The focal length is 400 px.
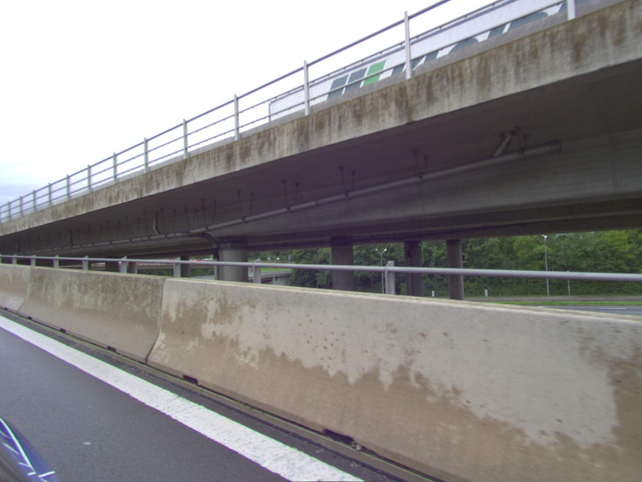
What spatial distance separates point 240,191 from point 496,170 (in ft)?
23.4

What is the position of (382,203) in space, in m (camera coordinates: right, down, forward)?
(1.65, -0.97, 10.70)

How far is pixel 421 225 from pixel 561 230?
355 inches

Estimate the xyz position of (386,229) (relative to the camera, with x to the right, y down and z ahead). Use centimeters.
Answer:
(317, -51, 1924)

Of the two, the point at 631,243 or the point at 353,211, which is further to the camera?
the point at 631,243

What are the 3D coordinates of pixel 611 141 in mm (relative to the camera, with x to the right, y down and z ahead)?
(5315, -1771, 7172)

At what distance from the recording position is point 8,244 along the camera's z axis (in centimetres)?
2973

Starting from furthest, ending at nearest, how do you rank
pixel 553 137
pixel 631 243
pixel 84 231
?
1. pixel 631 243
2. pixel 84 231
3. pixel 553 137

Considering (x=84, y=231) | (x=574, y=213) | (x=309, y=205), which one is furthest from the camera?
(x=84, y=231)

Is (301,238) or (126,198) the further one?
(301,238)

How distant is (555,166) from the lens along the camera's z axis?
7844mm

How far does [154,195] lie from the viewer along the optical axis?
460 inches

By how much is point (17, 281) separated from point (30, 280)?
2.91ft

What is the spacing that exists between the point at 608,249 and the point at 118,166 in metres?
79.7

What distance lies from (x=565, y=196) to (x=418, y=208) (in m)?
3.27

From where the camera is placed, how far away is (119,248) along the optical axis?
2184 cm

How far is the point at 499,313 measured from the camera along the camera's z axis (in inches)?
2059

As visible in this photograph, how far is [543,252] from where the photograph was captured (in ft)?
235

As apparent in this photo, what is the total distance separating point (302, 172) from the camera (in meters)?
10.0

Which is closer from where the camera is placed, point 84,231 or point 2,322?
point 2,322

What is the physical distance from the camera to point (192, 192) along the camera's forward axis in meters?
12.2

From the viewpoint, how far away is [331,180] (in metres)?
10.9

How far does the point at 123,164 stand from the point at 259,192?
498cm
